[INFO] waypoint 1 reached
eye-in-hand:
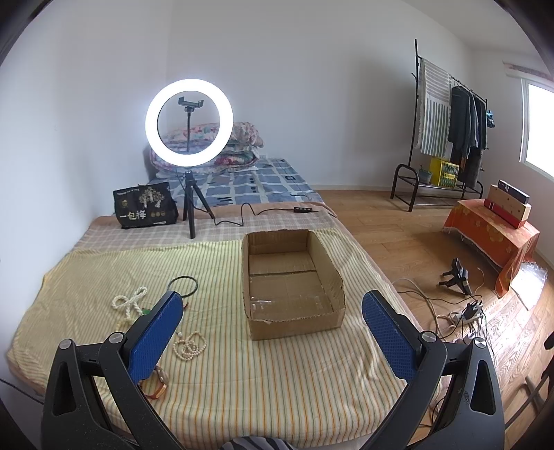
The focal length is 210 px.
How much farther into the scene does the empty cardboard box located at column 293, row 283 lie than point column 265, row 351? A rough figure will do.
13 centimetres
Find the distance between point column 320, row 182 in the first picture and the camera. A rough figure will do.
196 centimetres
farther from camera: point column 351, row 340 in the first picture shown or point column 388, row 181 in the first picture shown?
Point column 388, row 181 in the first picture shown
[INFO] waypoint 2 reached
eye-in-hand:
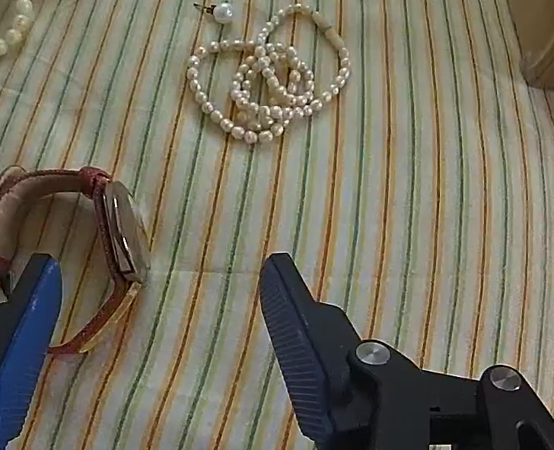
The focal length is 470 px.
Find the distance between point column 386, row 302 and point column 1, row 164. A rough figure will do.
14 centimetres
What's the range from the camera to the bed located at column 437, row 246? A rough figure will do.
15 centimetres
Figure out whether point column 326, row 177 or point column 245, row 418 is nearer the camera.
Point column 245, row 418
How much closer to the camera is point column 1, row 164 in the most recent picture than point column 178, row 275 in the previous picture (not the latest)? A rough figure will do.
31 centimetres
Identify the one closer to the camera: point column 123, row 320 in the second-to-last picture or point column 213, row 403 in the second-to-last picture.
Point column 213, row 403 in the second-to-last picture
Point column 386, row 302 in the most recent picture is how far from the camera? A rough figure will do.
15 centimetres
